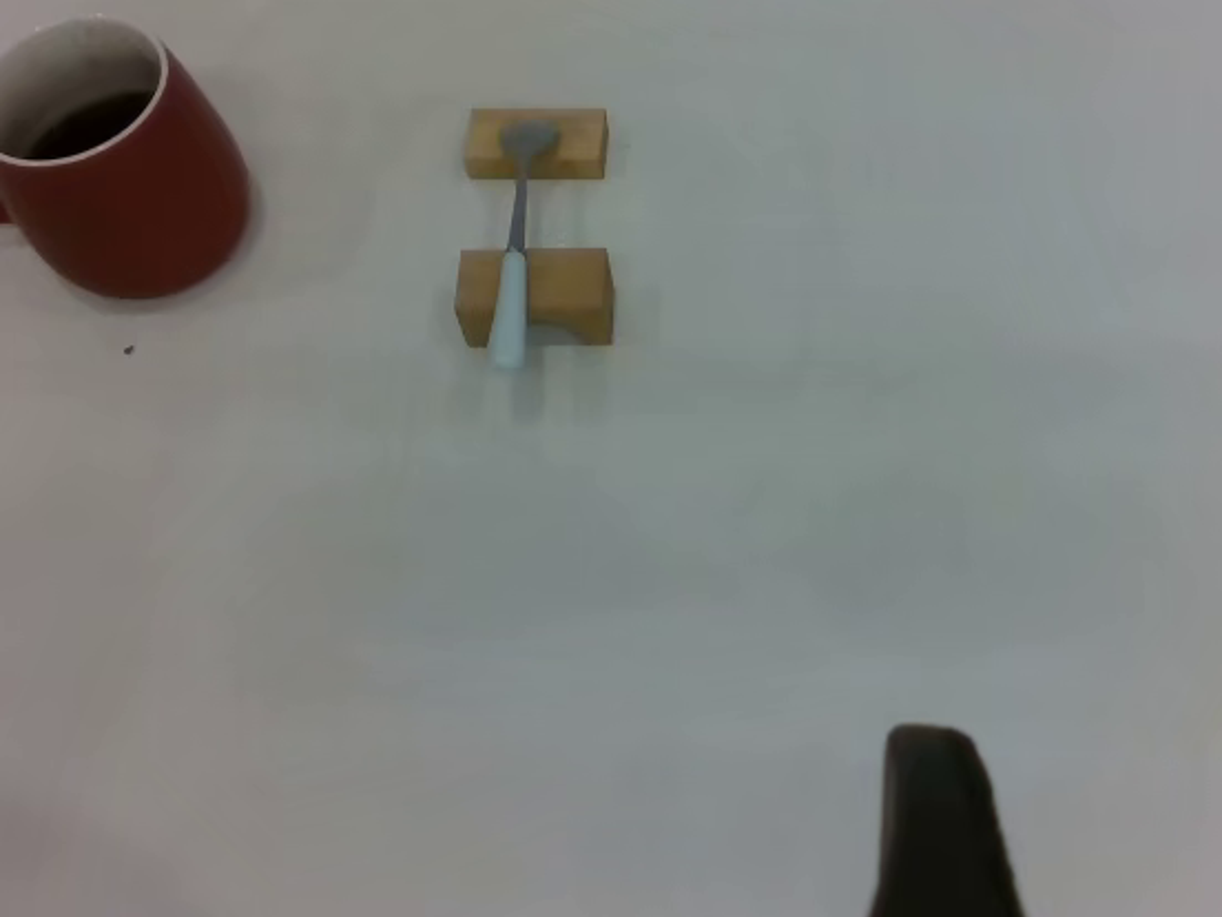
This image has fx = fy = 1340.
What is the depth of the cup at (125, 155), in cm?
54.7
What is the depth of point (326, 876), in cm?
46.7
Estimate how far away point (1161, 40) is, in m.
0.643
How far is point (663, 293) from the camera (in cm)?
58.1
